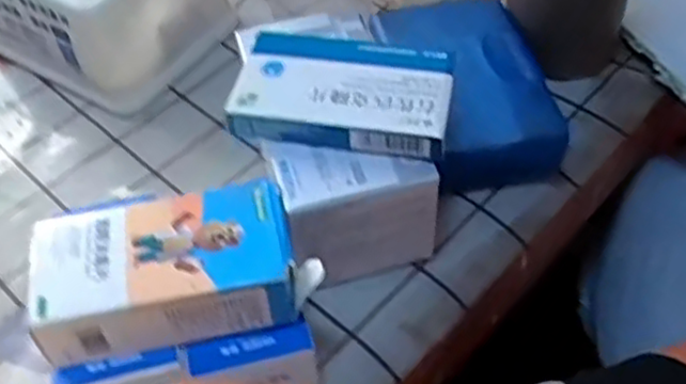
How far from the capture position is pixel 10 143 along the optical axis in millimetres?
455

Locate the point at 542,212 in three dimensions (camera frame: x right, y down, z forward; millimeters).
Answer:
(109, 11, 408)

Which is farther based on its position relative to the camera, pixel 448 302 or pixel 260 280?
pixel 448 302

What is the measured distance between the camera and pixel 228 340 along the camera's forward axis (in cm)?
31.6

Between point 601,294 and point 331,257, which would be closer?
point 331,257

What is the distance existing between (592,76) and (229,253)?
0.282 meters

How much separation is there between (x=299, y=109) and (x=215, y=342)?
0.360ft

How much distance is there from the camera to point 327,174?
334 mm

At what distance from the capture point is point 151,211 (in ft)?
1.059

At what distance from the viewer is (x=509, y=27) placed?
443 millimetres

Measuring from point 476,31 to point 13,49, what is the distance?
0.305 metres

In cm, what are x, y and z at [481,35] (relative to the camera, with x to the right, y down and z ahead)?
(8.1, -9.2, 43.9)

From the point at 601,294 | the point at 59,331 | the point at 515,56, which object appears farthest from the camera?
the point at 601,294

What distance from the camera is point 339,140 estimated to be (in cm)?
33.7

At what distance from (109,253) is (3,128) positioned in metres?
0.207

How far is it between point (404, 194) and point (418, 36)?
0.476ft

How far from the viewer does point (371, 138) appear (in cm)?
33.1

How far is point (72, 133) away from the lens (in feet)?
1.511

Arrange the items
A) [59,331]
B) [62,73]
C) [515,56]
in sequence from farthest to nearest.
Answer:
1. [62,73]
2. [515,56]
3. [59,331]

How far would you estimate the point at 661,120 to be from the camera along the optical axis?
1.568 ft

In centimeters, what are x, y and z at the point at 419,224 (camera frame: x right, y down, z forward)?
(3.7, 1.6, 36.0)

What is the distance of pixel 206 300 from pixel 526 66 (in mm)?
227

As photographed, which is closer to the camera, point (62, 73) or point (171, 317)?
point (171, 317)
